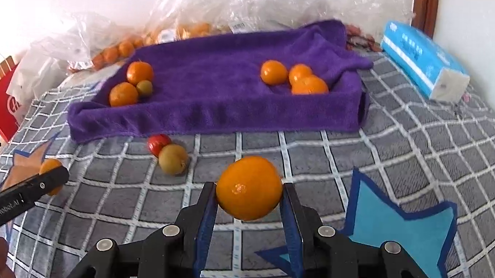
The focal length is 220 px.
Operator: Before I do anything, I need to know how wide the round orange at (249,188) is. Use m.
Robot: Maybe 0.033m.
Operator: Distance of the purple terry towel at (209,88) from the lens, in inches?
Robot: It's about 11.3in away.
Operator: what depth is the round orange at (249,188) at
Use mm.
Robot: About 103mm.
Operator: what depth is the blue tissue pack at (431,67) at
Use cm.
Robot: Its depth is about 21.8cm.
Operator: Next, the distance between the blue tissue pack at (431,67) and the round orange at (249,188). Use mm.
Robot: Around 294mm.
